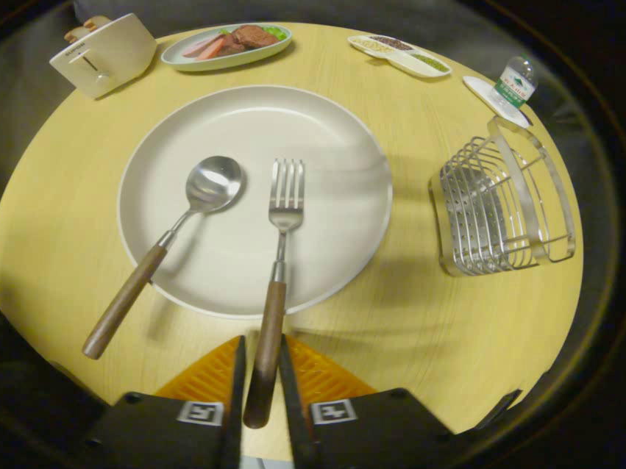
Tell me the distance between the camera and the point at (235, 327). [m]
0.155
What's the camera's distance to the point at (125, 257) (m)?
0.161
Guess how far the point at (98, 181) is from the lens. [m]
0.179
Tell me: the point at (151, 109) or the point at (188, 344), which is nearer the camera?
point at (188, 344)
